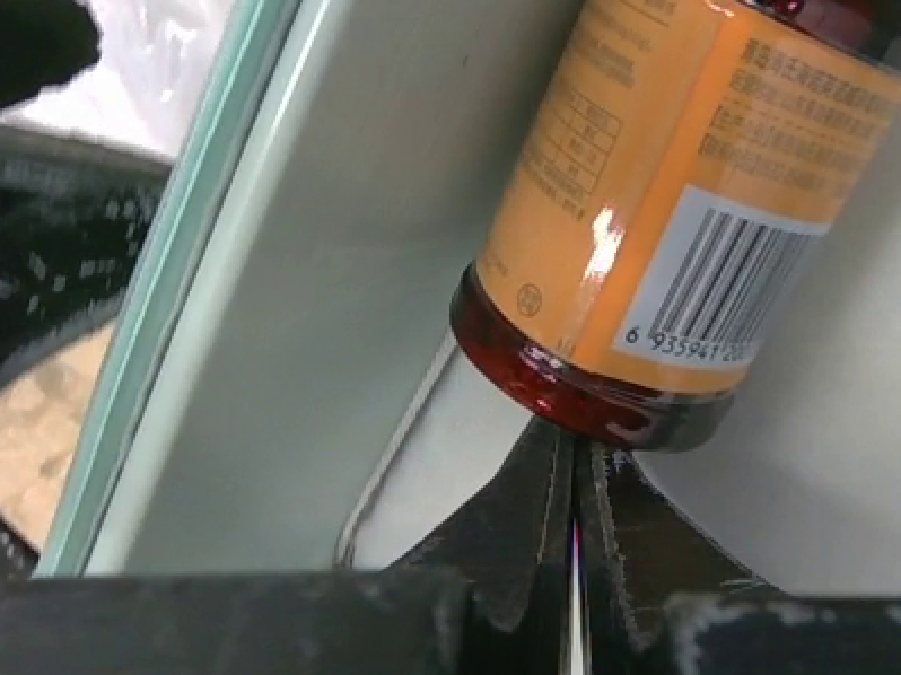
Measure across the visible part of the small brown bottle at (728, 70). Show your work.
Actual size ≈ 4.0 cm
Opposite edges: (582, 8), (882, 136)
Size in pixels = √((882 − 582)² + (136 − 8)²) = 326 px
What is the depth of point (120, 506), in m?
0.112
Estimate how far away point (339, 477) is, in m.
0.169
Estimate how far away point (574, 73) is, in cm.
11.0
